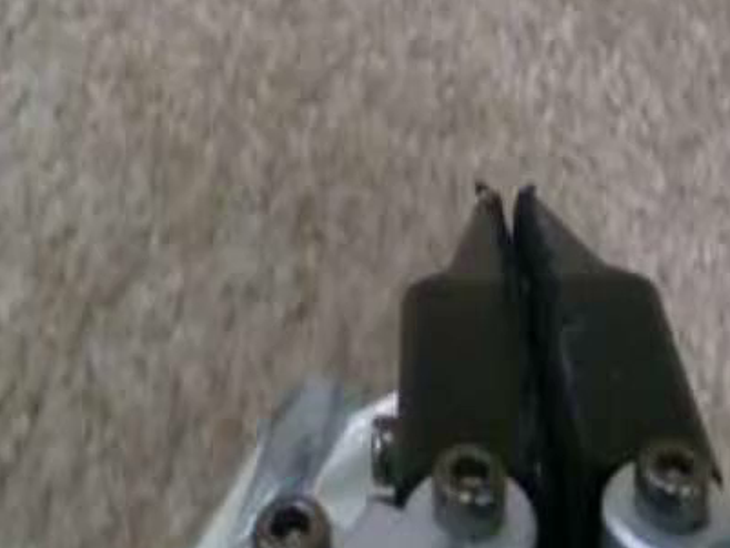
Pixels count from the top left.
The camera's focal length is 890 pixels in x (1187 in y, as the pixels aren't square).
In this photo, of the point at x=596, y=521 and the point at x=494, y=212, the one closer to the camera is the point at x=596, y=521.
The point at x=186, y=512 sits 13 centimeters from the camera.
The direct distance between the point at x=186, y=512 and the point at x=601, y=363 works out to 6 centimeters.
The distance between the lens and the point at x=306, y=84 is 16 centimeters.
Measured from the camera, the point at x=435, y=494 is 9 centimeters away.
